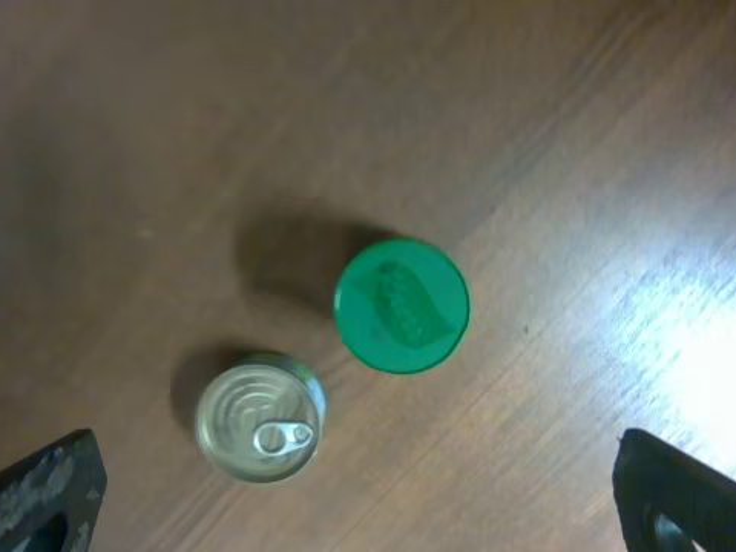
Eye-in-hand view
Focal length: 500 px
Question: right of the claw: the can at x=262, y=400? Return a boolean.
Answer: false

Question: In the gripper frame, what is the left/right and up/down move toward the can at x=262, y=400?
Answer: It's 2.4 in to the left and 4.8 in down in the gripper's frame.

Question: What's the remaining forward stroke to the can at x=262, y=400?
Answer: Around 6.6 in to go.

